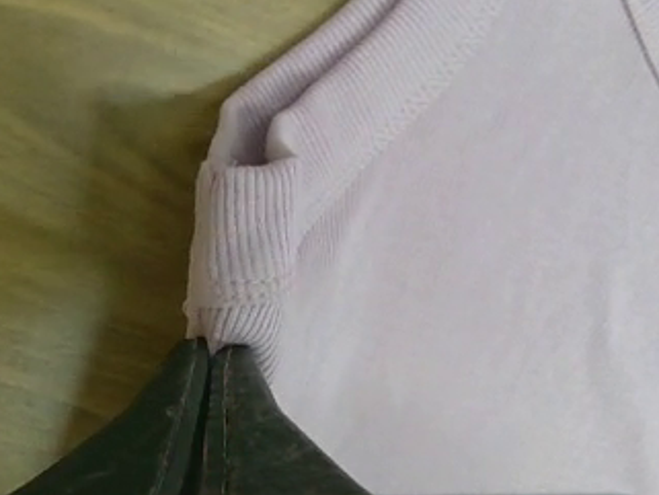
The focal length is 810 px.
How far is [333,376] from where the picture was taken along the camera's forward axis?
0.202 m

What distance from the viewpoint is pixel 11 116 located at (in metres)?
0.157

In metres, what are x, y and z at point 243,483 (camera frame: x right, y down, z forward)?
(-0.009, 0.024, 0.080)

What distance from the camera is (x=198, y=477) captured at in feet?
0.291

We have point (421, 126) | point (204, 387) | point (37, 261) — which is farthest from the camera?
point (421, 126)

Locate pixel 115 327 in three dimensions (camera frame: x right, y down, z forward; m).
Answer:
(-0.049, 0.018, 0.178)

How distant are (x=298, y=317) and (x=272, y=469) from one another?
0.109 meters

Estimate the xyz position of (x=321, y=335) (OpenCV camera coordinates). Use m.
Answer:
(-0.002, 0.022, 0.198)

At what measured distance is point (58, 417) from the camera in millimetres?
178

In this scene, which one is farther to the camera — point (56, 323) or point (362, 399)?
point (362, 399)

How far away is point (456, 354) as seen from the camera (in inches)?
8.56

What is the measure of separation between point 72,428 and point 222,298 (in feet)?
0.198

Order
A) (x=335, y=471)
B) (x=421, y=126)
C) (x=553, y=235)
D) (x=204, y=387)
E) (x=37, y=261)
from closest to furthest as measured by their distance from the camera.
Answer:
(x=335, y=471) < (x=204, y=387) < (x=37, y=261) < (x=421, y=126) < (x=553, y=235)

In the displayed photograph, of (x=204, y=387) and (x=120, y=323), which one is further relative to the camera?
(x=120, y=323)

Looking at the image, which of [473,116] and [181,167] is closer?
[181,167]

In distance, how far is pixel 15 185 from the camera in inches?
6.34

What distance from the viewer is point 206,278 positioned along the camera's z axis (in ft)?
0.491

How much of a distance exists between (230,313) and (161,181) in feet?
0.140

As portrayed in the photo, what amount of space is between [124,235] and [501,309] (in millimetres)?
104

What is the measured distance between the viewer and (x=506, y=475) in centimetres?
23.6

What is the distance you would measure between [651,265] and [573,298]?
28mm

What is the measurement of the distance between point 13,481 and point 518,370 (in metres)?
0.136

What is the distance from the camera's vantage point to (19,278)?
0.166 m
